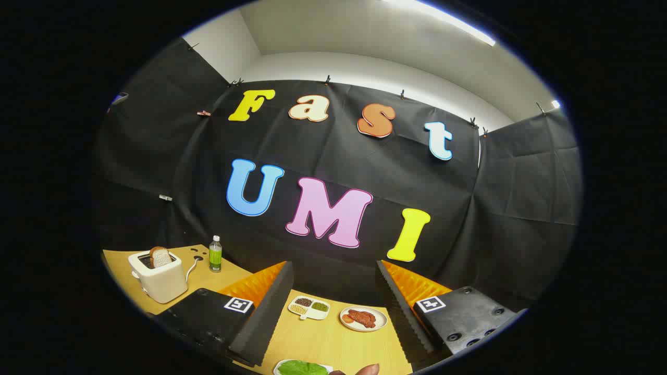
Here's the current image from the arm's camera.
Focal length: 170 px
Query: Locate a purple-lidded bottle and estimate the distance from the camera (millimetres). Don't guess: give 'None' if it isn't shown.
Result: None
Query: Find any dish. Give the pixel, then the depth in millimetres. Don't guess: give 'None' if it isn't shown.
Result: [309, 307], 527 millimeters
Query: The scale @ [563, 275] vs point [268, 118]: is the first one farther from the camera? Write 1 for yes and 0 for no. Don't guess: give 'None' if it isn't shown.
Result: None
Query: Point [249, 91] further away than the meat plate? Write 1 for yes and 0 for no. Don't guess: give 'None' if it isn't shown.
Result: 1
